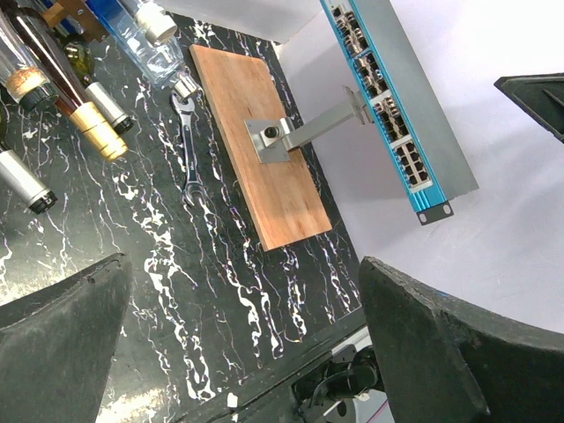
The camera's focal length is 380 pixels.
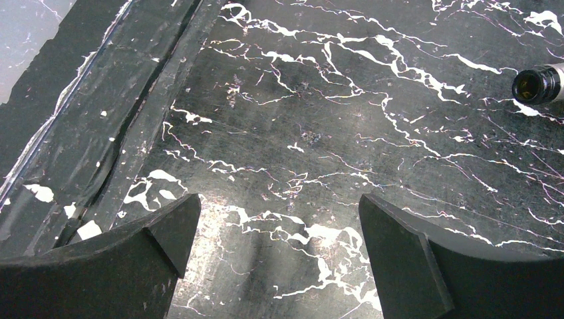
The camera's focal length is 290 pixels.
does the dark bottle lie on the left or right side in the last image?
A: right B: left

A

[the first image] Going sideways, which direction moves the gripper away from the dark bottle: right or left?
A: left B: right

B

